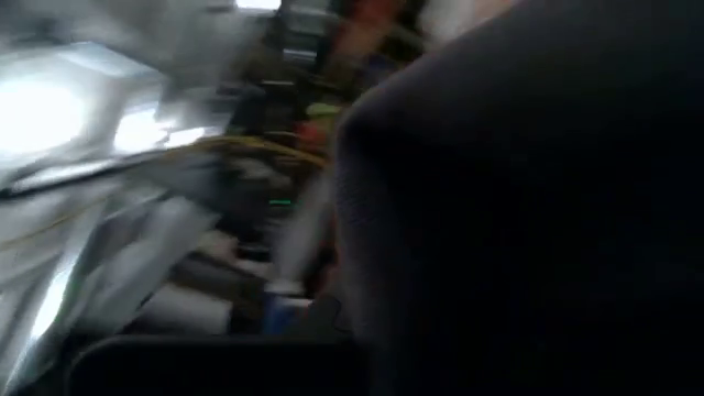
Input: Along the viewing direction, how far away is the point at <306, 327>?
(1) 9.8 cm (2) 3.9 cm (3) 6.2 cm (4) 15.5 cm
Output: (3) 6.2 cm
